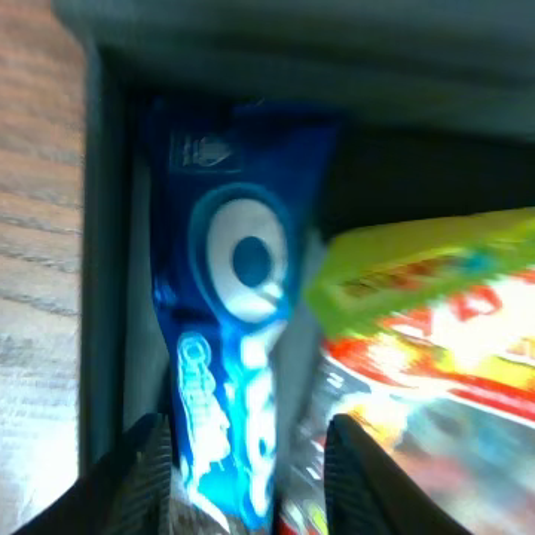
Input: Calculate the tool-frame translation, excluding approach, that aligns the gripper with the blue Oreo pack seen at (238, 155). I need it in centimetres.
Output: 0.1 centimetres to the left, 4.1 centimetres up.
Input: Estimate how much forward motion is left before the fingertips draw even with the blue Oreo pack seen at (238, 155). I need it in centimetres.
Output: 6.4 centimetres.
